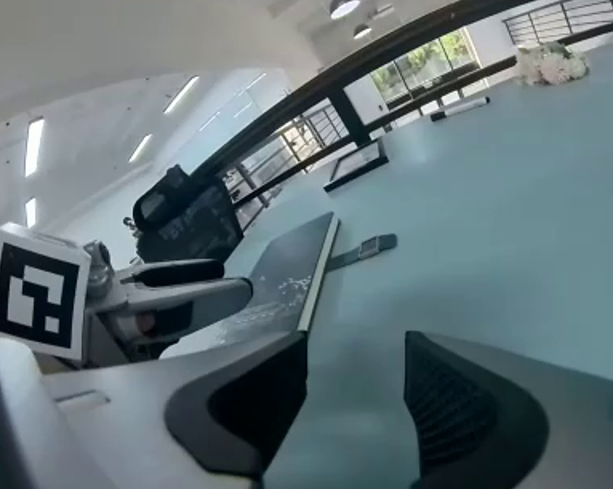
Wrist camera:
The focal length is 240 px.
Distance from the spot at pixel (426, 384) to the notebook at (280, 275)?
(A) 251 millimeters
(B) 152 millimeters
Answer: (A) 251 millimeters
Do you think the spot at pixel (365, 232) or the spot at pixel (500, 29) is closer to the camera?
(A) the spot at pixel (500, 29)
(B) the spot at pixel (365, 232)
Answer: (B) the spot at pixel (365, 232)
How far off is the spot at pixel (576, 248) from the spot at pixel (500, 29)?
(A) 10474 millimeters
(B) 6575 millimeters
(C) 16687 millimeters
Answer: (B) 6575 millimeters
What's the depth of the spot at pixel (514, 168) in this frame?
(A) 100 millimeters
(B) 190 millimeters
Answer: (B) 190 millimeters
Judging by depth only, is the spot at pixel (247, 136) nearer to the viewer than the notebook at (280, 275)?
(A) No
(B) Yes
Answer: (A) No
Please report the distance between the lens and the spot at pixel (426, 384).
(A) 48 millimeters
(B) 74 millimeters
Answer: (B) 74 millimeters
